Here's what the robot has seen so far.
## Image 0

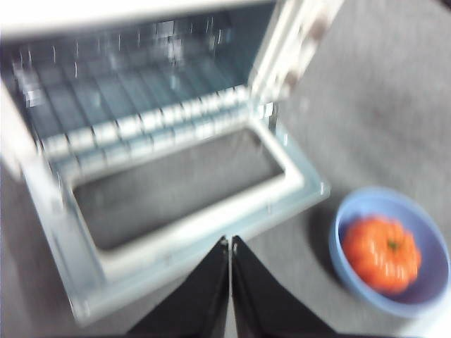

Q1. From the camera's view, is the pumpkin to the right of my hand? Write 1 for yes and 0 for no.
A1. 1

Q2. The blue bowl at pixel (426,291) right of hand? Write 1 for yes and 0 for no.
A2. 1

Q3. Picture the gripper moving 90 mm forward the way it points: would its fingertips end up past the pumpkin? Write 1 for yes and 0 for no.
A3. 0

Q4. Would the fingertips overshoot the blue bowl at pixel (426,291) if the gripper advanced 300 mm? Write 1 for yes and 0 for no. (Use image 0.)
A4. 1

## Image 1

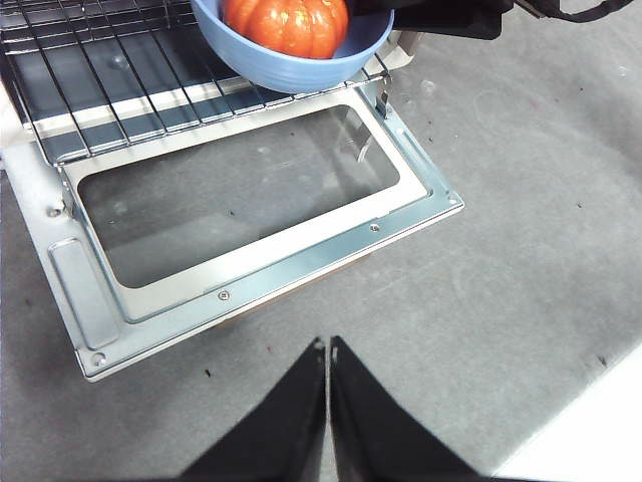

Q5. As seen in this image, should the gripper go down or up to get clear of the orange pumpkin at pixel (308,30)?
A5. Down.

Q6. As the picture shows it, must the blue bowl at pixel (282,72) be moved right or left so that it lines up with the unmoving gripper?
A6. Right.

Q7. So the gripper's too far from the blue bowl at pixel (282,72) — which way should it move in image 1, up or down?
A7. Up.

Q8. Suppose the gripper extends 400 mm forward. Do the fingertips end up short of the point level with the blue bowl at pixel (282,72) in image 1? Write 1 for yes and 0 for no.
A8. 0

